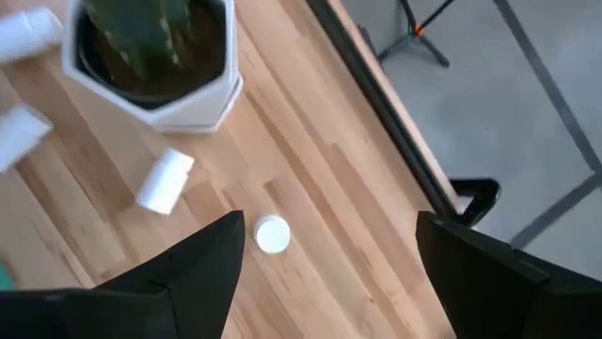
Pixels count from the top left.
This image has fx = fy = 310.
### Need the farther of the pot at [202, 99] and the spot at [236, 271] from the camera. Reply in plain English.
That would be the pot at [202, 99].

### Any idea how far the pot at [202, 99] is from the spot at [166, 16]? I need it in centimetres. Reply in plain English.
Just about 8.0 centimetres.

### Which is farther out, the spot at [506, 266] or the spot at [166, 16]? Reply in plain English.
Farther: the spot at [166, 16]

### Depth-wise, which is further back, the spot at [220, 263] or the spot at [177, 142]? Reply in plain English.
the spot at [177, 142]

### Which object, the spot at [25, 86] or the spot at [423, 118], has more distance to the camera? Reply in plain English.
Probably the spot at [423, 118].

